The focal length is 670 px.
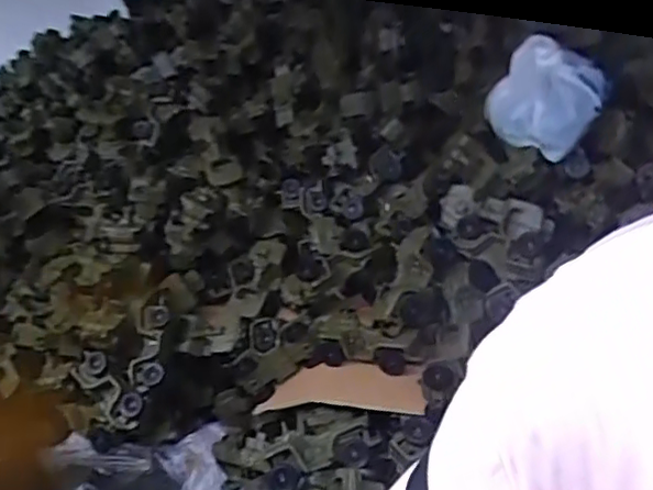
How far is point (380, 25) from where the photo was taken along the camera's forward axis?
129.7 centimetres

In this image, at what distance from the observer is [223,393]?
128.9 cm

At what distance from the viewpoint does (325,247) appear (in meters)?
1.251

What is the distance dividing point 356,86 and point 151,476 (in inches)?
32.19

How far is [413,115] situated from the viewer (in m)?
1.308

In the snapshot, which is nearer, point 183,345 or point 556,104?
point 556,104

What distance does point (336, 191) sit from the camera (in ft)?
4.250

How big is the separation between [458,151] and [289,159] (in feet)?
1.117

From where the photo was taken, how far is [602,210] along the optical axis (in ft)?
3.540

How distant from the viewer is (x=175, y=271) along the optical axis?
1.305 metres

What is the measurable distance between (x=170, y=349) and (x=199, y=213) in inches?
10.67

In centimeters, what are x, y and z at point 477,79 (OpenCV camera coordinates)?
(28.3, -31.0, 125.3)

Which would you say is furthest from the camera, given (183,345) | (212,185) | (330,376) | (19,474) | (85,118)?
(85,118)

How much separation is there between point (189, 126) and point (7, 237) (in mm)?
489

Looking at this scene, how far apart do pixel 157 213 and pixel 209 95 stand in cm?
30.6

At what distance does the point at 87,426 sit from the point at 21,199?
2.431ft

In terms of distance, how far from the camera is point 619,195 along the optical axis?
1080 millimetres

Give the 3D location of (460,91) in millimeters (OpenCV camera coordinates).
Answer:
(250, -287, 1251)

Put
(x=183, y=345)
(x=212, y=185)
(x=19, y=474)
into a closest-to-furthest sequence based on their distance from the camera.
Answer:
(x=19, y=474) < (x=183, y=345) < (x=212, y=185)

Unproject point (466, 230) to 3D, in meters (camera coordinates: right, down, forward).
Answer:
(0.233, -0.025, 1.114)

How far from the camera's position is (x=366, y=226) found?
4.160 ft

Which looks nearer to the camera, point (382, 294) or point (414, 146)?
point (382, 294)

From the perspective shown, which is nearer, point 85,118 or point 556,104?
point 556,104
